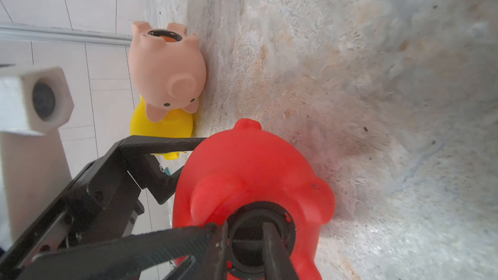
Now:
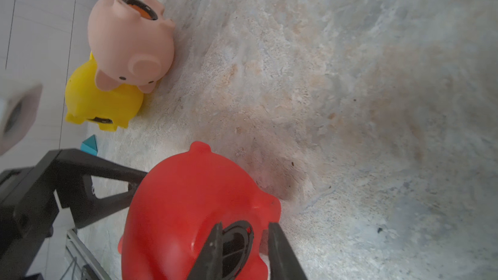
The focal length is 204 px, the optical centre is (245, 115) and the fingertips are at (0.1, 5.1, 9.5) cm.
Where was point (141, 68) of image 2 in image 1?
[179, 88]
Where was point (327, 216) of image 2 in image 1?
[442, 184]
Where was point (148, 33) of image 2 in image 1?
[175, 53]
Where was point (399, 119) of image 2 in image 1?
out of view
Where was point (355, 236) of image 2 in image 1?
out of view
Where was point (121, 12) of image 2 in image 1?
[147, 43]
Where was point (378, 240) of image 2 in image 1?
out of view
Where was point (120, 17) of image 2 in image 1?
[148, 48]
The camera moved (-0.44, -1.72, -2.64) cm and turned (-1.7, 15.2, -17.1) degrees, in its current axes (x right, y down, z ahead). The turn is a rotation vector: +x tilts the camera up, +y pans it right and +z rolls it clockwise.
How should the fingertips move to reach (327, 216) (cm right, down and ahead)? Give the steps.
Same point in image 1: (442, 184)
Lens distortion: small, but non-square pixels can throw off triangulation
Depth by eye ~ 15.3 cm
Right of the camera ~ 6.2 cm
Down from the camera ~ 7.0 cm
From the fingertips = (right, down, depth) - fingertips = (6.2, 7.0, 15.3) - (0.1, 5.1, 9.5) = (6.1, 1.9, 5.8) cm
If I closed now, would that point be between the fingertips? no
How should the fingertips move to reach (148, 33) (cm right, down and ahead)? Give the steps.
Same point in image 1: (175, 53)
Lens distortion: small
Without the rotation = (175, 53) rotated by (1.7, -15.2, 17.1) degrees = (133, 9)
Disparity in y = 9 - 33 = -24 px
Pixels from centre = 9 - 115 = -106 px
Depth = (focal length * move down - pixels from centre * move ahead) / disparity = (204 * (-1.72) - (-106) * (-2.64)) / (-24) = (-350.88 - 279.84) / (-24) = -630.72 / (-24) = 26.3 cm
Right of the camera ~ -12.5 cm
Down from the camera ~ -10.0 cm
From the fingertips = (right, down, depth) - fingertips = (-12.5, -10.0, 26.3) - (0.1, 5.1, 9.5) = (-12.6, -15.1, 16.8) cm
If I closed now, would that point be between the fingertips? no
